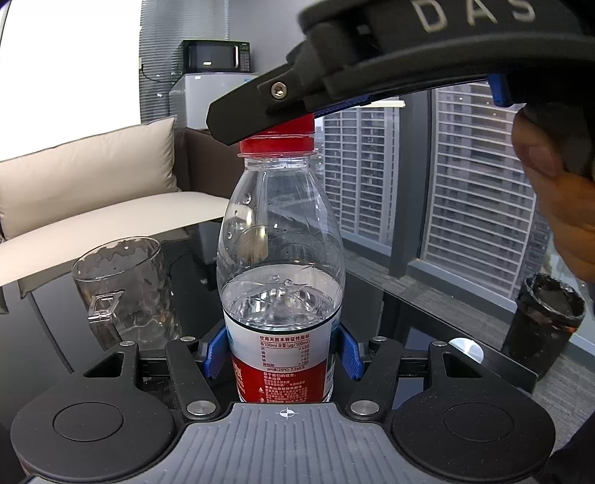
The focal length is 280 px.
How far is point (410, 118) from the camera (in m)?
0.903
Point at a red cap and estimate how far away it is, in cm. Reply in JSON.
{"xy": [292, 136], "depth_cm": 10.0}
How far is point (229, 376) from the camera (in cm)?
21.2
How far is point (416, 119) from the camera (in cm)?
91.5
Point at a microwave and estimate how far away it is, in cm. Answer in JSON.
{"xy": [197, 56], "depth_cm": 125.9}
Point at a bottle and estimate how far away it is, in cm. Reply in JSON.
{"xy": [279, 251], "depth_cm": 10.7}
